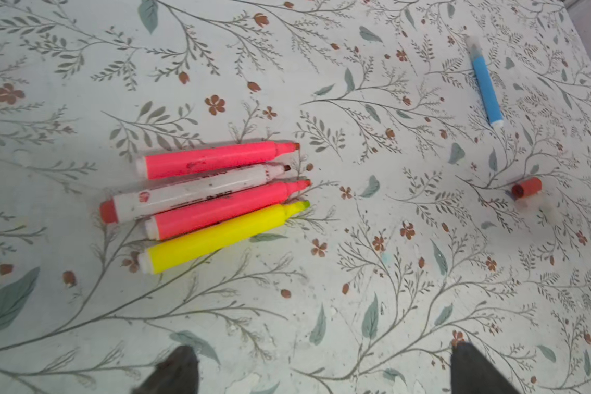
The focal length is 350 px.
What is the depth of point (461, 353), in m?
0.088
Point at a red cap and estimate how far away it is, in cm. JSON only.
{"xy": [109, 214], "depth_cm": 21.1}
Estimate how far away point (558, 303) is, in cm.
38.1
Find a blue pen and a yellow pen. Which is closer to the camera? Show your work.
Blue pen: pixel (491, 104), depth ≈ 44.9 cm
Yellow pen: pixel (175, 251), depth ≈ 22.0 cm
Comparison: 22.0 < 44.9
Closer: yellow pen
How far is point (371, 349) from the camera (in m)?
0.266
